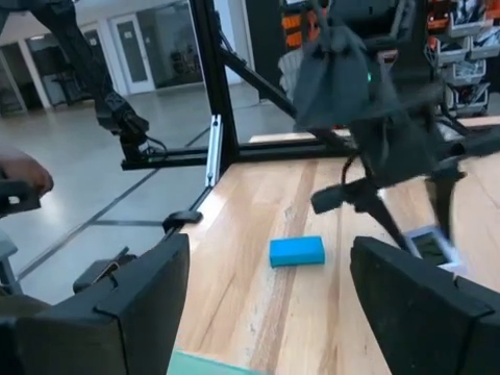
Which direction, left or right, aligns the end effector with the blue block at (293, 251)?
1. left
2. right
2
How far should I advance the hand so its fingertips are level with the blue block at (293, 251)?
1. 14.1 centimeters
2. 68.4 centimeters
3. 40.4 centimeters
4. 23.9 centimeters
4
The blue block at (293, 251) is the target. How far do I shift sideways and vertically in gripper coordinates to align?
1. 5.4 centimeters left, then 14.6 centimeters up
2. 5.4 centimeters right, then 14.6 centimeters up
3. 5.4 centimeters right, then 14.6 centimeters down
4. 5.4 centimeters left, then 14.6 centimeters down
3
